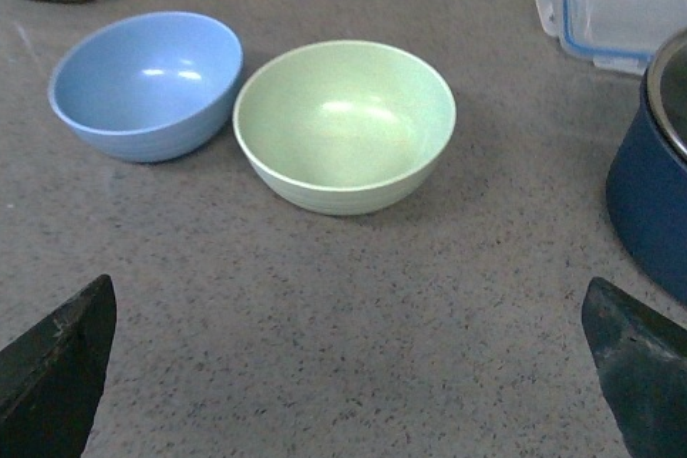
gap fingertips the dark navy pot at (676, 196): 23.8 centimeters
distance, fingertips to the blue bowl at (144, 90): 36.6 centimeters
tool tip to the green bowl at (343, 123): 30.4 centimeters
